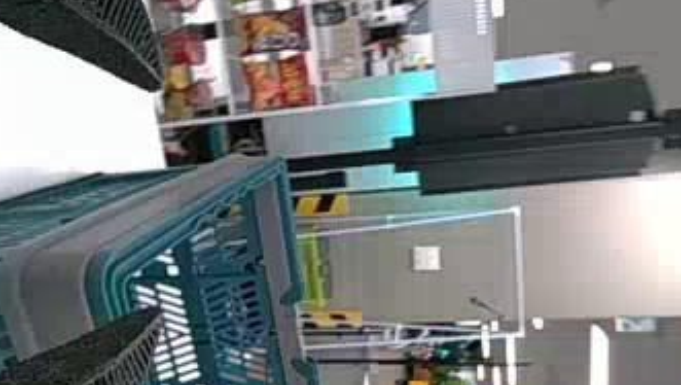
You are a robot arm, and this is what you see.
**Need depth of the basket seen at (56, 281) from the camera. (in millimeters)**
214 millimeters.

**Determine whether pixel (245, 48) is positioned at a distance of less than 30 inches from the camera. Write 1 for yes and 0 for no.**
0

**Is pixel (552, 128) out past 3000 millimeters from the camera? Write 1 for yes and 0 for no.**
0

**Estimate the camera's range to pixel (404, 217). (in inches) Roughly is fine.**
86 inches.

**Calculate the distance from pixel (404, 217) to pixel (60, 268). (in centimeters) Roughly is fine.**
203 centimeters.

